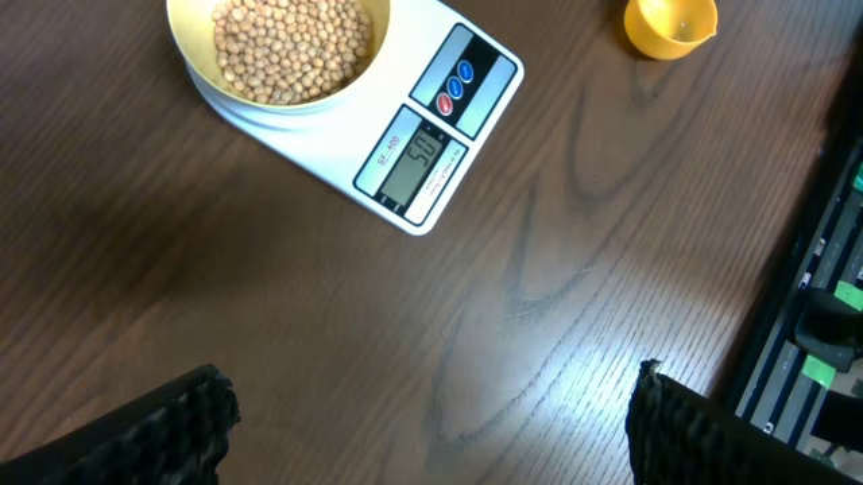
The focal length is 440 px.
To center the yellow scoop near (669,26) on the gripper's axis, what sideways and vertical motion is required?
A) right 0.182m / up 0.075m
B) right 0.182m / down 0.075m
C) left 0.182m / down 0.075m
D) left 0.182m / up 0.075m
A
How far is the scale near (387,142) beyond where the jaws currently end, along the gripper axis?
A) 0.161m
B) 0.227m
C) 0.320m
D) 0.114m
B
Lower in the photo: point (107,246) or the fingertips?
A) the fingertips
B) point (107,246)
A
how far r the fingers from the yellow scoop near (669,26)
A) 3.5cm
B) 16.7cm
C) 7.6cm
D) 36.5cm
D
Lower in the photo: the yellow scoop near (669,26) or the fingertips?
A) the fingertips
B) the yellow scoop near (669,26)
A
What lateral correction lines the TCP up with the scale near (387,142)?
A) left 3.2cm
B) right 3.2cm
A
